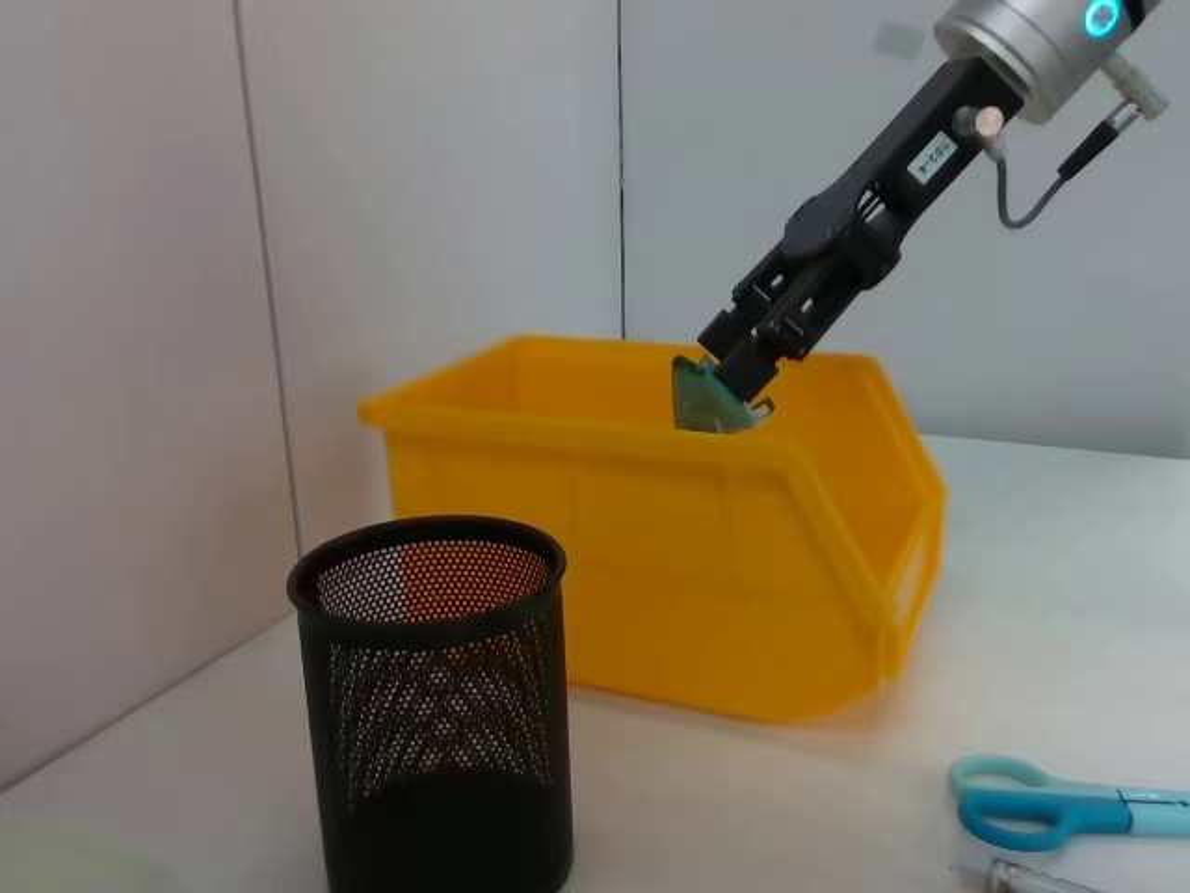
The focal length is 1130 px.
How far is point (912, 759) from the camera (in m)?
0.42
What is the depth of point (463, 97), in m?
0.63
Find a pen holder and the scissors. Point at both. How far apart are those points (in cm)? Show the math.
Pen holder: pixel (430, 707), depth ≈ 31.3 cm
Scissors: pixel (1068, 802), depth ≈ 37.3 cm
Offset across the image ≈ 20.5 cm
Depth offset = 37.3 - 31.3 = 6.0 cm
Total distance = √(offset across the image² + depth offset²) = √(20.5² + 6.0²) = 21.4 cm
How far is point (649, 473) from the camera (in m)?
0.42
